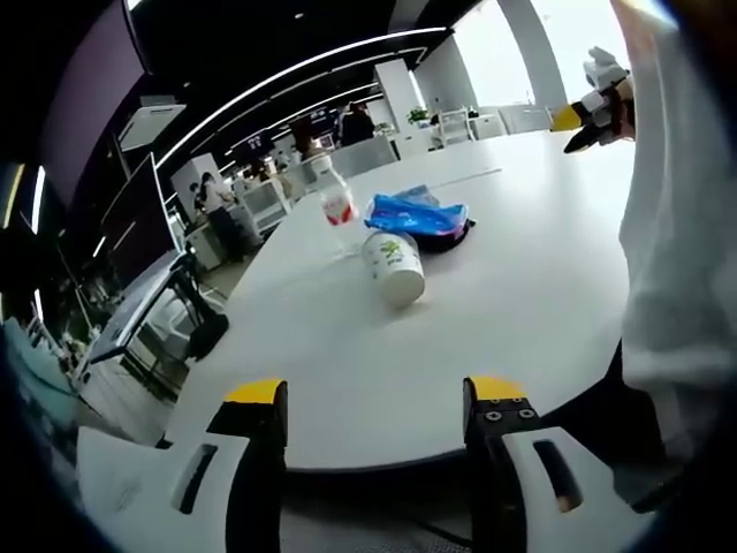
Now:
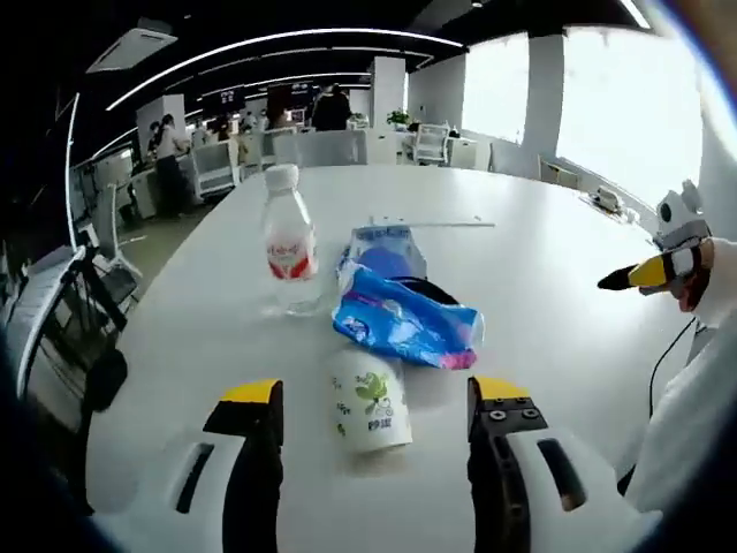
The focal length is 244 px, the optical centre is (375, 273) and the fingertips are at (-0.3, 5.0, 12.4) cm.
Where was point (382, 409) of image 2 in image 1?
[396, 254]
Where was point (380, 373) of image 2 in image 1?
[396, 240]
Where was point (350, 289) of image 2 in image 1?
[374, 209]
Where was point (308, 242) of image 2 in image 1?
[347, 196]
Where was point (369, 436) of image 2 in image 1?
[389, 267]
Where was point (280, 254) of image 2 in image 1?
[332, 207]
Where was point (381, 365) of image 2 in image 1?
[397, 238]
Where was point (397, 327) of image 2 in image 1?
[404, 220]
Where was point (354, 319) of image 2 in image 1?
[377, 221]
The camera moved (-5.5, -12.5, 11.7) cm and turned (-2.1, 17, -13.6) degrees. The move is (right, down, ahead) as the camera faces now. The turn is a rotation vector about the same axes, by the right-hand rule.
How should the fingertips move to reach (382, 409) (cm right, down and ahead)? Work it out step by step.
Match in image 1: (396, 254)
Lens distortion: too large to triangulate
Depth by eye ≈ 14.3 cm
Right of the camera ≈ 0.5 cm
Down from the camera ≈ 9.0 cm
From the fingertips = (right, down, depth) − fingertips = (0.5, 9.0, 14.3) − (-0.3, 5.0, 12.4) = (0.8, 4.0, 1.9) cm
Between the fingers? no
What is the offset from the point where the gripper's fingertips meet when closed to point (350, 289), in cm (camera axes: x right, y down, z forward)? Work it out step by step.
Match in image 1: (374, 209)
Lens distortion: small
Without the rotation = (374, 209) rotated by (2.1, -17, 13.6) degrees = (317, 190)
Disparity in y = 190 − 289 = -99 px
Pixels from centre = 190 − 273 = -83 px
Depth = (focal length × move down − pixels from centre × move ahead) / disparity = (244 × (-12.5) − (-83) × 11.7) / (-99) = (-3050 − (-971.1)) / (-99) = -2078.9 / (-99) = 21.0 cm
Right of the camera = (x − centre x) × depth / focal length = (350 − 375) × 21.0 / 244 = -2.2 cm
Down from the camera = (y − centre y) × depth / focal length = (289 − 273) × 21.0 / 244 = 1.4 cm
From the fingertips = (right, down, depth) − fingertips = (-2.2, 1.4, 21.0) − (-0.3, 5.0, 12.4) = (-1.9, -3.6, 8.6) cm
Between the fingers? no
